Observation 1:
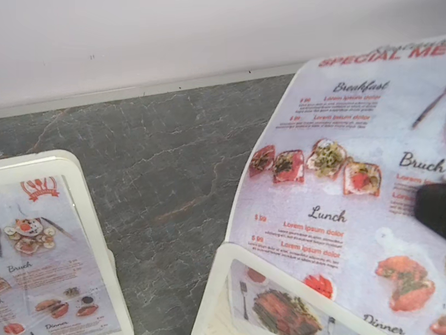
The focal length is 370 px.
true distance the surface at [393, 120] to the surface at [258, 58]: 44.2 cm
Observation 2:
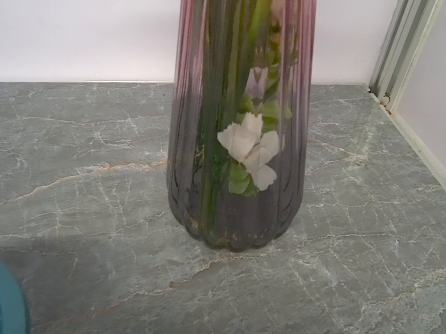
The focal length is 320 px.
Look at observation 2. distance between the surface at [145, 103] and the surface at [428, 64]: 33.9 cm
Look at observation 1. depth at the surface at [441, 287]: 16.6 cm
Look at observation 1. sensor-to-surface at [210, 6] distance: 52.8 cm
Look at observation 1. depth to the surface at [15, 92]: 52.5 cm
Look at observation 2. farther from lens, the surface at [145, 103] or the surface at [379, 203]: The surface at [145, 103]
